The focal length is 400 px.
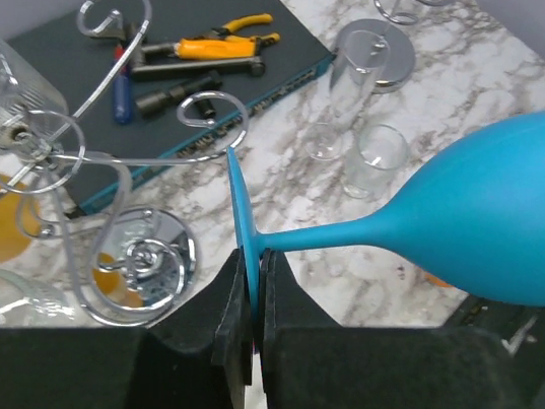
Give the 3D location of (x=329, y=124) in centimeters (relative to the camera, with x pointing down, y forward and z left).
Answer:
(-13.0, 64.5, -9.2)

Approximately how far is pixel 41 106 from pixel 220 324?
222 mm

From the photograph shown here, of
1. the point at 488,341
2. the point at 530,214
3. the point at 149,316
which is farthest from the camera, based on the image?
the point at 149,316

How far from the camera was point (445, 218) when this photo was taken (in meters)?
0.137

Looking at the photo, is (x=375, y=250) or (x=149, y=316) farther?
(x=375, y=250)

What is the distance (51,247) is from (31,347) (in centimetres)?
57.5

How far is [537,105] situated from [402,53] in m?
0.266

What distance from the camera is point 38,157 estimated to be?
0.235 m

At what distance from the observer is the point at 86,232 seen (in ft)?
1.790

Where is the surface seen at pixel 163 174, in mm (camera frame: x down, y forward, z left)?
(-45, 586, 159)

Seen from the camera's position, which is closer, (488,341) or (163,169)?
(488,341)

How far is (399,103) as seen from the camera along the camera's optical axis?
2.211ft

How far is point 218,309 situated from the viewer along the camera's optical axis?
0.088 meters

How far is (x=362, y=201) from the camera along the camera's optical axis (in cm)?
60.5

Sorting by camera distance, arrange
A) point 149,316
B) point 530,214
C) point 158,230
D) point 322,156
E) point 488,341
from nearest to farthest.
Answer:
point 488,341, point 530,214, point 149,316, point 158,230, point 322,156

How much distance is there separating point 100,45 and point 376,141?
430 millimetres

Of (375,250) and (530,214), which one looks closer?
(530,214)

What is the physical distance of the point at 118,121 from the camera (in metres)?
0.549

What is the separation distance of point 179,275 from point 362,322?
258 mm

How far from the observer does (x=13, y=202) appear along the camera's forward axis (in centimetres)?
27.9

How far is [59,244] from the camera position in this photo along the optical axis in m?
0.539

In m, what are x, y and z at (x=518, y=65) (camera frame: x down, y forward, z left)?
(-0.260, 0.732, -0.460)

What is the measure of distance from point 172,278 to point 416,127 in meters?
0.457
